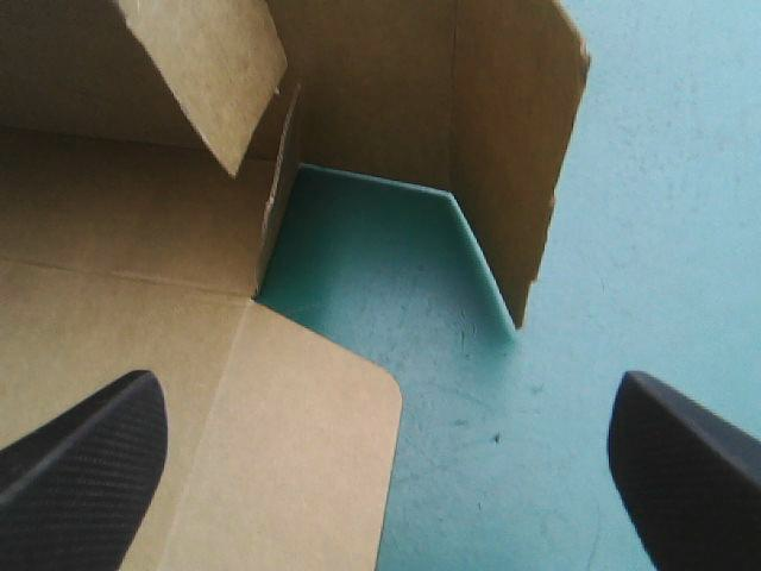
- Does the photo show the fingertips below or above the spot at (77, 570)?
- above
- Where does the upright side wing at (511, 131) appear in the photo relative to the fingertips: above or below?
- above
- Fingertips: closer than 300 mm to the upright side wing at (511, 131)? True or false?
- true
